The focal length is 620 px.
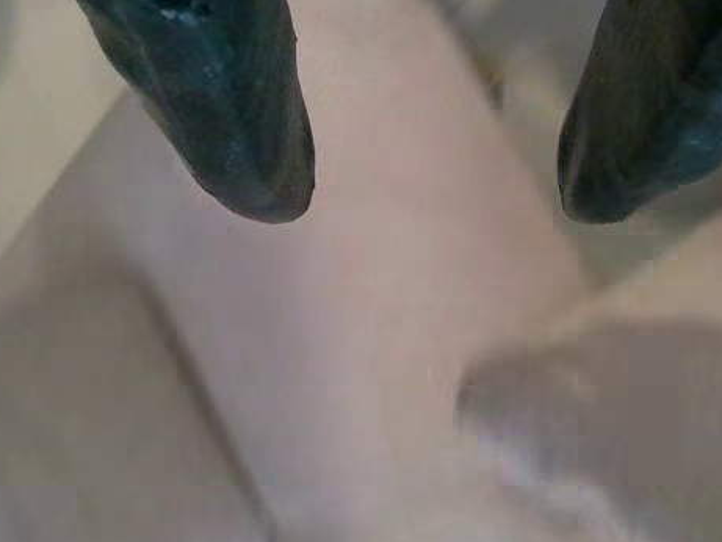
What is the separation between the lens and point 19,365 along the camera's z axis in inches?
12.97

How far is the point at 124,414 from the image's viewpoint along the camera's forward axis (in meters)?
0.351

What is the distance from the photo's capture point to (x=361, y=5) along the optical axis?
32.8 cm

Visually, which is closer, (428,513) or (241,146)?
(241,146)

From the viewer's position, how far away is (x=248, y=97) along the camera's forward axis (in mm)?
67

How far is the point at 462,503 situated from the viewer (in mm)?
295

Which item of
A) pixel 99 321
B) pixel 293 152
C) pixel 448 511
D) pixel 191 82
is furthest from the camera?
pixel 99 321

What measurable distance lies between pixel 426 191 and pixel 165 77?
244mm

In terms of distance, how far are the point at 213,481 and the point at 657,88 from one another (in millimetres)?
353

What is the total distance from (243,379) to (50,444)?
101 mm

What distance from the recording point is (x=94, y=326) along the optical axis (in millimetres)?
373

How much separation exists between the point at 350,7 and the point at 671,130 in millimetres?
285

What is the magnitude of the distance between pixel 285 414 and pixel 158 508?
0.267 feet

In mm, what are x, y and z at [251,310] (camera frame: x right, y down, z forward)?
(-59, 22, 351)

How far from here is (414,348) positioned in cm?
29.6

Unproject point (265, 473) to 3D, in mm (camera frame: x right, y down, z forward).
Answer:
(-54, 117, 365)

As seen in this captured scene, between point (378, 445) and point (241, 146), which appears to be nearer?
point (241, 146)

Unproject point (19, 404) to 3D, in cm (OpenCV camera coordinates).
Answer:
(-16.8, 6.6, 31.8)

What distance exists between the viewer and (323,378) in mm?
329

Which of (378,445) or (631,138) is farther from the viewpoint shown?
(378,445)

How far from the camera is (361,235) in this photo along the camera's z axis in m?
0.305

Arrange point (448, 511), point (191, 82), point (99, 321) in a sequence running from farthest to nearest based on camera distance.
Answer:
point (99, 321)
point (448, 511)
point (191, 82)

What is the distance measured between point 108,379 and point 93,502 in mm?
68
